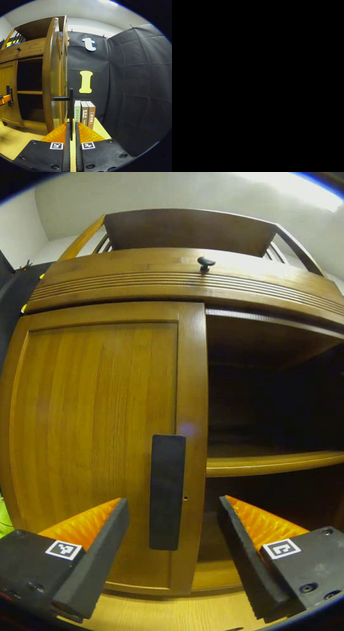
farther one between the spot at (22,58) and the spot at (95,31) - The spot at (95,31).
distance between the spot at (78,113) and the spot at (9,115) - 52.7 cm.
closest between the spot at (107,99) and the spot at (9,115) - The spot at (9,115).
distance from camera to the spot at (78,113) - 48.6 cm.
